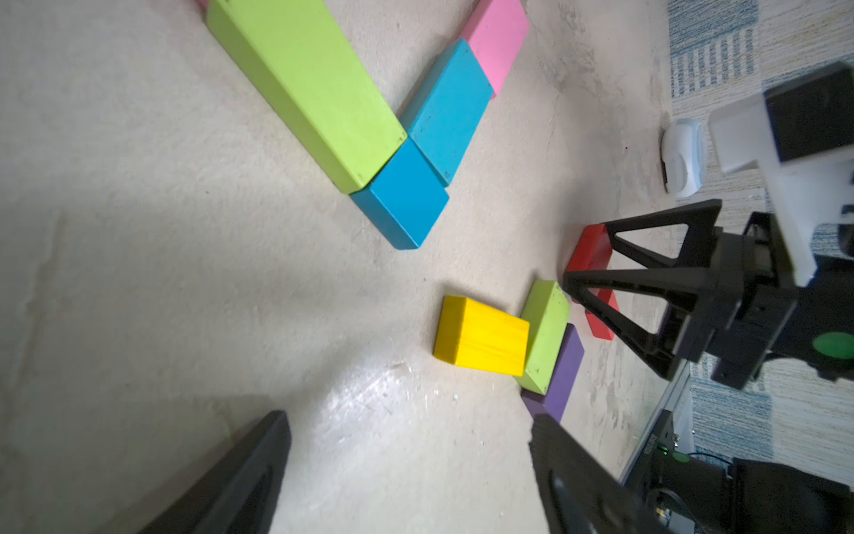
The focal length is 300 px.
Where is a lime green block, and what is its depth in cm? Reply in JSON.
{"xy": [283, 39], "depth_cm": 8.3}
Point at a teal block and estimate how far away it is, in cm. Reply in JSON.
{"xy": [401, 201], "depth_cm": 11.1}
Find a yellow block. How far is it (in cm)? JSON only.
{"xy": [481, 338], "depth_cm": 14.0}
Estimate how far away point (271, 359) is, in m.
0.093
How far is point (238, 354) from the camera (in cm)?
8.7
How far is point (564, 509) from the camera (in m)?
0.080
